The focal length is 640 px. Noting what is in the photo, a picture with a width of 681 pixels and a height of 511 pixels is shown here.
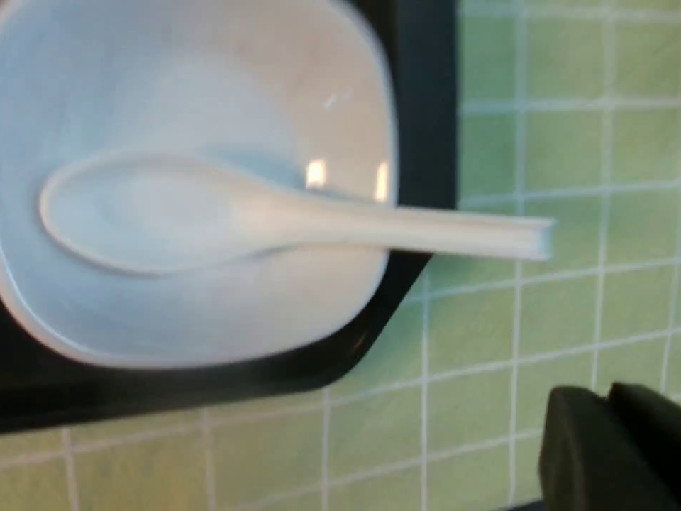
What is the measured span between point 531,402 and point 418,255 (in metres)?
0.098

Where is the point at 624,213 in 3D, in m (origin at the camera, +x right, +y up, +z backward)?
(0.137, 0.020, -0.307)

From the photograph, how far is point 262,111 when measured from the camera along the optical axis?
0.242 m

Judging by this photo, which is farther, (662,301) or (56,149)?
(662,301)

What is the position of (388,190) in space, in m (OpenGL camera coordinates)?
(0.018, 0.025, -0.244)

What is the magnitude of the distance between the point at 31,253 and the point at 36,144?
3.6 centimetres

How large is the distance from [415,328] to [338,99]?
10.3cm

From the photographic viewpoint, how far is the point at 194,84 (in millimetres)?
235

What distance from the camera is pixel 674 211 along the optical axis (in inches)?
12.46

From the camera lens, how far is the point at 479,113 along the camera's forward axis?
0.904 ft

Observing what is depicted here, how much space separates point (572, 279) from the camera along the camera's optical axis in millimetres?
302

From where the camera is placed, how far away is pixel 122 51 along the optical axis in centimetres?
22.5

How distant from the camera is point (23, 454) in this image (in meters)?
0.234

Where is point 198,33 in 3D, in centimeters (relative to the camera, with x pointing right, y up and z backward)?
(-5.0, 7.8, -23.2)

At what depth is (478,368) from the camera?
11.47 inches

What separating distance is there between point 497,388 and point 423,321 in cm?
5.3

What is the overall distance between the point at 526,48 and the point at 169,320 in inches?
7.45

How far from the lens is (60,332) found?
0.711 ft

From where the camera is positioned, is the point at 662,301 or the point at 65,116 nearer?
the point at 65,116

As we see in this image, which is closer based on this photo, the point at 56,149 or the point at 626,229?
the point at 56,149

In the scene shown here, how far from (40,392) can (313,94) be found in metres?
0.145
